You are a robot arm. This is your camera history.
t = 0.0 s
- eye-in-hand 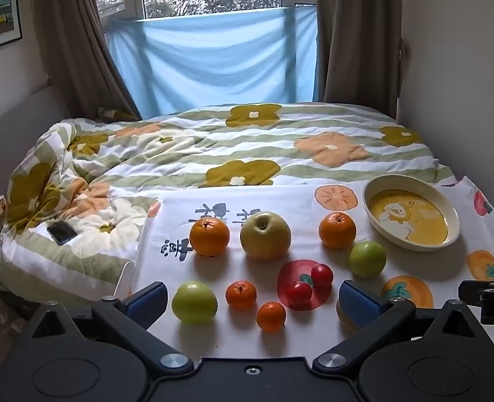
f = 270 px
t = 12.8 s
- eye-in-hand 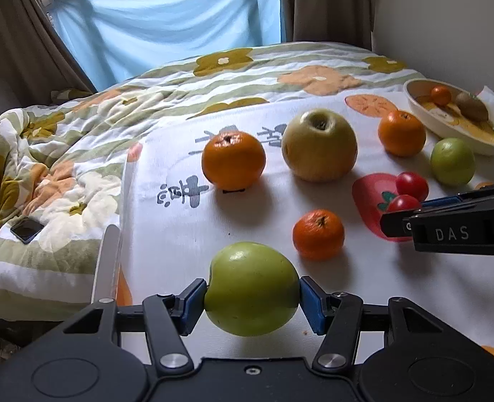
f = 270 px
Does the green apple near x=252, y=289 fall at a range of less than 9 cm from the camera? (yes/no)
No
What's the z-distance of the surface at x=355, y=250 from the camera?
20.2 cm
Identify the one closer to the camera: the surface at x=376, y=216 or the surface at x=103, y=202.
The surface at x=376, y=216
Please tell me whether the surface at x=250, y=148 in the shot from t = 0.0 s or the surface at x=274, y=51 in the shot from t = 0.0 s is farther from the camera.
The surface at x=274, y=51 in the shot from t = 0.0 s
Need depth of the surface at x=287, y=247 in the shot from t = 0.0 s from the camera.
38.2 cm
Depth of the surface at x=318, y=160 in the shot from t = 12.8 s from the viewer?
23.0 cm
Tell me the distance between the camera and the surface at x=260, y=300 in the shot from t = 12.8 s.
12.0 cm
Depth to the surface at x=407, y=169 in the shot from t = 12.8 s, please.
25.8 cm
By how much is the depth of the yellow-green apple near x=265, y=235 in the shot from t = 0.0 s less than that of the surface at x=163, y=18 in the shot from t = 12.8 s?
86.8 cm
